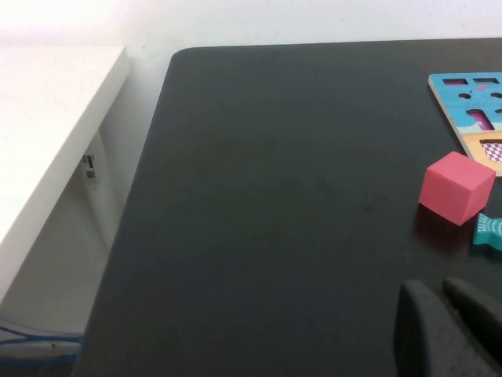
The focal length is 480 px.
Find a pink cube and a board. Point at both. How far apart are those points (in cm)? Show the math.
Pink cube: pixel (457, 184), depth ≈ 30.6 cm
Board: pixel (469, 97), depth ≈ 45.7 cm
Offset across the image ≈ 11.3 cm
Depth offset = 45.7 − 30.6 = 15.1 cm
Distance = √(offset across the image² + depth offset²) = √(11.3² + 15.1²) = 18.9 cm
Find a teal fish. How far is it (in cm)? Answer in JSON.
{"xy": [489, 228], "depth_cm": 30.1}
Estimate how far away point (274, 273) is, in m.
0.290
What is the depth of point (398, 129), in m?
0.415
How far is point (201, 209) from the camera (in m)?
0.337
